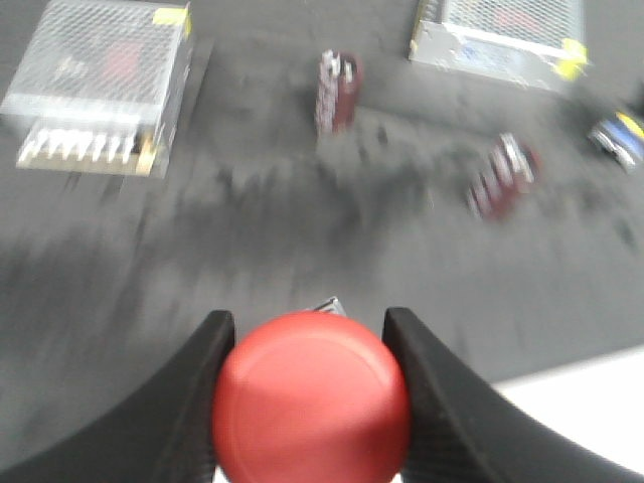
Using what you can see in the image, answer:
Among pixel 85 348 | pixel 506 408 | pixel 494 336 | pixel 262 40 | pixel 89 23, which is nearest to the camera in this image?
pixel 506 408

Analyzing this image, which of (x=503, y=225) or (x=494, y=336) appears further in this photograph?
(x=503, y=225)

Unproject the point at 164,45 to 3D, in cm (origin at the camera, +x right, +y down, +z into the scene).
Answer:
(-10.4, -12.3, 35.5)

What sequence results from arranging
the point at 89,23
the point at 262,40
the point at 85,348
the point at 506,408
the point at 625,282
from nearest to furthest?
the point at 506,408, the point at 85,348, the point at 625,282, the point at 89,23, the point at 262,40

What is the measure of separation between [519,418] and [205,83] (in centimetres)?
36.5

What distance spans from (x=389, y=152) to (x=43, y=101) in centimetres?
23.5

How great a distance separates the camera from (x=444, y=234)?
33.3 centimetres

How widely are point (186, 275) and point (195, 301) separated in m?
0.018

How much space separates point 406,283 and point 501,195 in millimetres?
84

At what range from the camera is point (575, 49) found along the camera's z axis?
1.267ft

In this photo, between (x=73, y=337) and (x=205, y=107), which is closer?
(x=73, y=337)

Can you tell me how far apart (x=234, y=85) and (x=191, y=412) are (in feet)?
1.144

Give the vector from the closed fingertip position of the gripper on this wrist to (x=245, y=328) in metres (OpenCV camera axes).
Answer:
(-0.038, 0.033, 0.167)

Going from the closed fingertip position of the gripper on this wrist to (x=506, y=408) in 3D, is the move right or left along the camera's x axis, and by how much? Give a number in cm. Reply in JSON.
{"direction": "right", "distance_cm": 3.0}

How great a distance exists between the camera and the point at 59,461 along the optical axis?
6.2 cm

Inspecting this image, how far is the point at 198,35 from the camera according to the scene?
0.422 m

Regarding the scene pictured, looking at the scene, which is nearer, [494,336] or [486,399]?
[486,399]

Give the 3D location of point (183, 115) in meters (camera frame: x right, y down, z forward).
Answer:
(-0.095, -0.078, 0.373)

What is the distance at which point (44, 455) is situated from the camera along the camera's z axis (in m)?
0.064

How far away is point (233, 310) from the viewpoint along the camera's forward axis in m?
0.294

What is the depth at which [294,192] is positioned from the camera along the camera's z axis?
13.48 inches

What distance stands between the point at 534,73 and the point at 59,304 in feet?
1.254

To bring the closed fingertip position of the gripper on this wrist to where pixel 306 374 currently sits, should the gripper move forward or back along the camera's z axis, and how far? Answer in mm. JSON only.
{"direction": "back", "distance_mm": 26}

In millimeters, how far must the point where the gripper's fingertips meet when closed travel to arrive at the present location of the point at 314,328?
24

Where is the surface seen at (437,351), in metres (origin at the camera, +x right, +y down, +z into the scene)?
(0.024, 0.025, 0.095)

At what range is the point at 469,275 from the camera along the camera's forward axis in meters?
0.318

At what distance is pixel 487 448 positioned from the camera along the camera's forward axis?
6.6 centimetres
